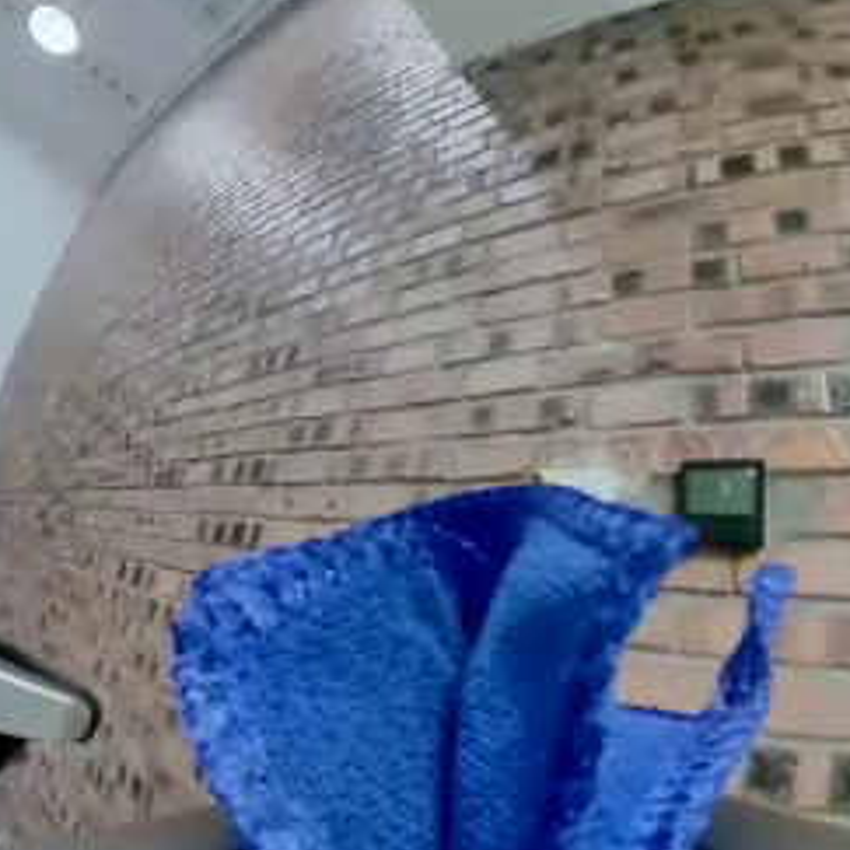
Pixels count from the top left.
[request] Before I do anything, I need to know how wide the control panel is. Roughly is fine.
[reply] I'd say 95 mm.
